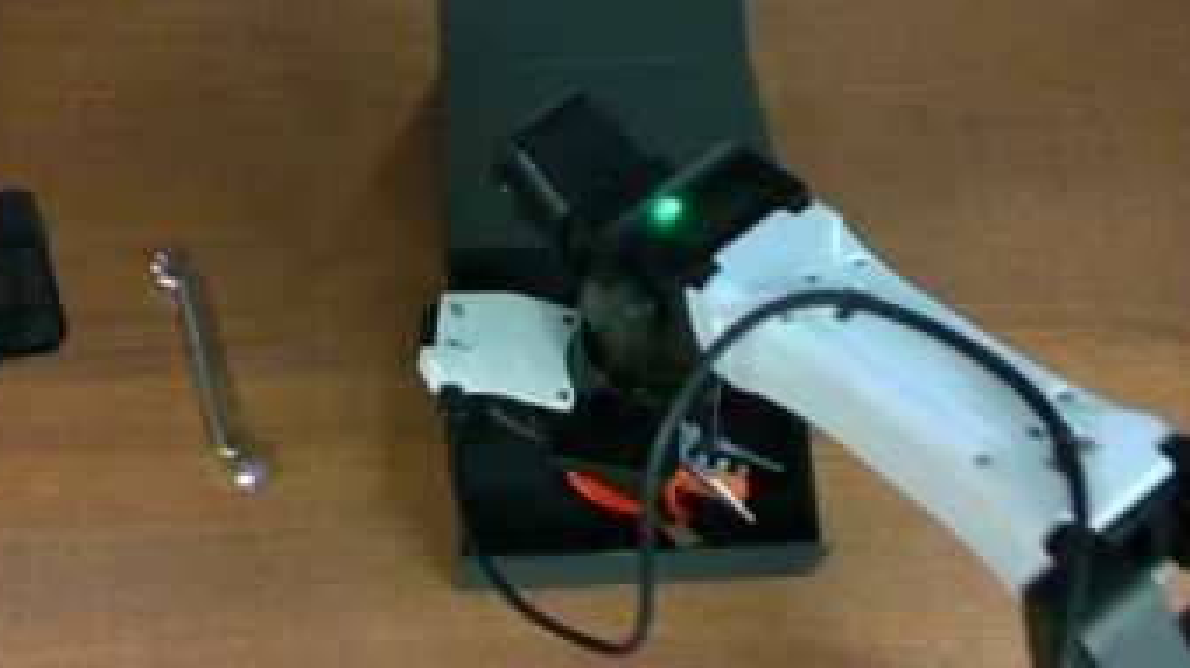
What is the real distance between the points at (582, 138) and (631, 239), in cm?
8.9
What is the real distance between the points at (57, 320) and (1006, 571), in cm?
37.7
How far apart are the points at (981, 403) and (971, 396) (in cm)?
0.4
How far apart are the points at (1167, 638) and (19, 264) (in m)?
0.439
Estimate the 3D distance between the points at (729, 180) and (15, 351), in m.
0.295
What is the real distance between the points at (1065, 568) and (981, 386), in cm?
7.6
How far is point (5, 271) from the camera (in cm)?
63.9
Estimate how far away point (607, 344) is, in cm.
72.4
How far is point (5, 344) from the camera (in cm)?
64.0
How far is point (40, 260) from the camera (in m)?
0.638
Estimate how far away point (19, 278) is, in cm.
64.0
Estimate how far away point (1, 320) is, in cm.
64.5
